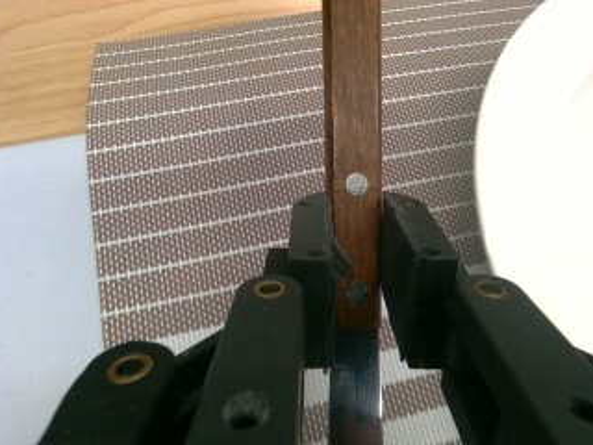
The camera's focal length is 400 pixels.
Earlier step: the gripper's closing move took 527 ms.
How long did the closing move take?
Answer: The gripper's closing move took 527 ms.
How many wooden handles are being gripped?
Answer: Just one
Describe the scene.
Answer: A black gripper holds an upright brown wooden handle with metal rivets. Behind it, a striped woven placemat lies on a table, with part of a round white object at the right. A pale, plain surface is visible at the left, and light wood shows at the top left.
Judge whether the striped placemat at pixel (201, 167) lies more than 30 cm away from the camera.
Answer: no
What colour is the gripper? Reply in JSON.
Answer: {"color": "black"}
